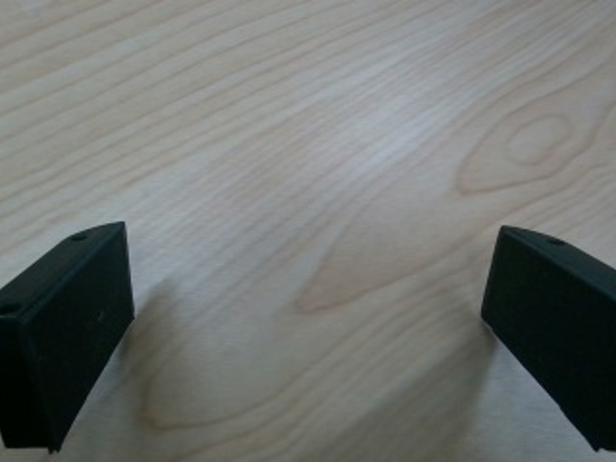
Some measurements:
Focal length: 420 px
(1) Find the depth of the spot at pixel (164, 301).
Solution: Roughly 10.2 cm.
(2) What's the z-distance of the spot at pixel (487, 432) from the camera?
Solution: Roughly 9.5 cm.
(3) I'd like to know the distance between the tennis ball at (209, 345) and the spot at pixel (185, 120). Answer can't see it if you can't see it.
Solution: can't see it
